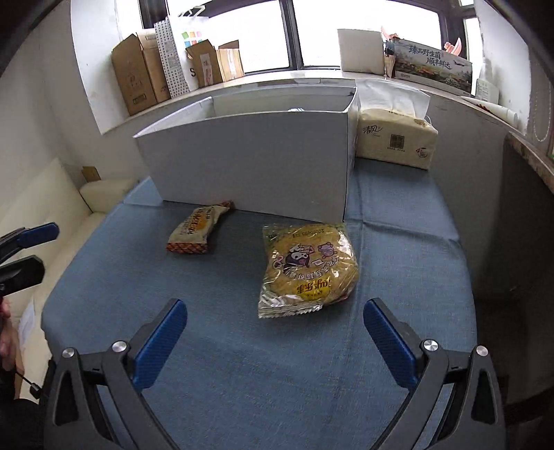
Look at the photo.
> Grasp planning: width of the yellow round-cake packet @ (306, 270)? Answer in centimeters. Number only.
8
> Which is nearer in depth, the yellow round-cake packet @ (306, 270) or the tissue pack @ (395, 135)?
yellow round-cake packet
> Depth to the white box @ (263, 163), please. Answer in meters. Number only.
0.20
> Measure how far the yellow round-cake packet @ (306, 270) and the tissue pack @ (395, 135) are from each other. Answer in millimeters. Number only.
266
